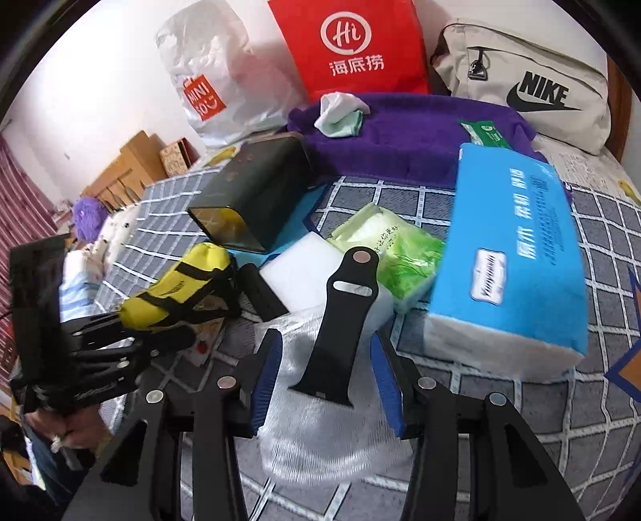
A string stretched from the white foam block at [301, 277] to the black strap at [345, 321] would measure 1.8 inches.
Out of the white foam block at [301, 277] and the black strap at [345, 321], closest to the camera is the black strap.
The image puts point [162, 315] at a depth of 5.6 inches.
The estimated depth of point [195, 194] from the camera is 13.3 inches.
The z-distance from the camera to point [473, 131] is 9.5 inches.
